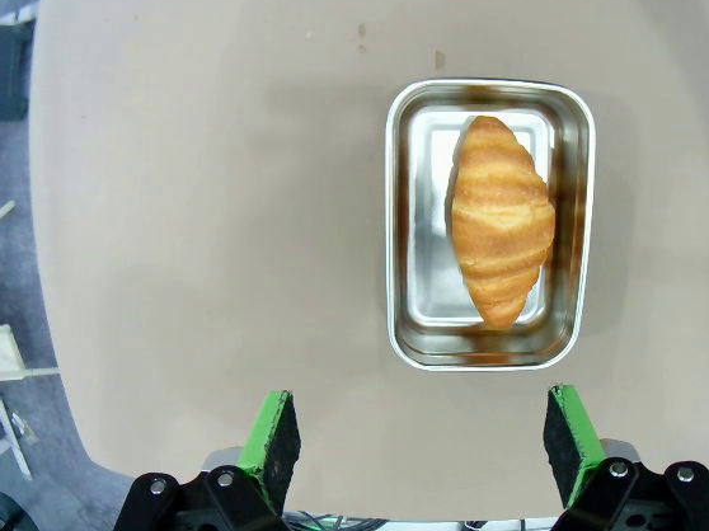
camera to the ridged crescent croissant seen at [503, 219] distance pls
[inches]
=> roughly 11.1 in
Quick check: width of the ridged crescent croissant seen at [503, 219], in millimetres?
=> roughly 67 mm
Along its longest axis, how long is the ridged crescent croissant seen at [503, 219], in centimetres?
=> roughly 14.0 cm
